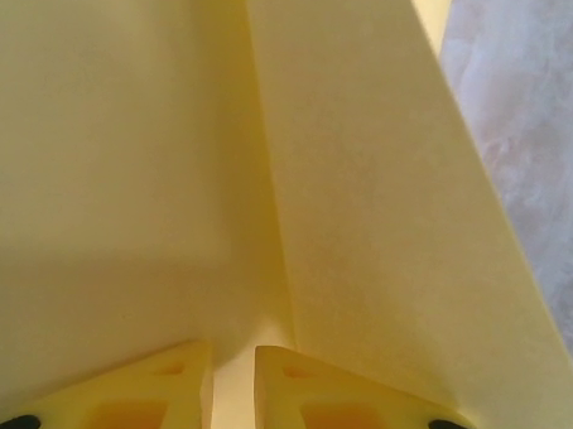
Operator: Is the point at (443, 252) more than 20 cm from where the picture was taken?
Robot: no
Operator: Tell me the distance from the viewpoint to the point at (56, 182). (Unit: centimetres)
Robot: I'd estimate 6.3 cm.
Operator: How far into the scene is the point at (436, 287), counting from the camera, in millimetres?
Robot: That's 71 mm.
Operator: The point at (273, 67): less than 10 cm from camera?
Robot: yes
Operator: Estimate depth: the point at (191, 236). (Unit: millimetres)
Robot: Somewhere near 80 mm.
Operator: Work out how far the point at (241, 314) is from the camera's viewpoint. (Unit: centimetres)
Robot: I'd estimate 9.5 cm.
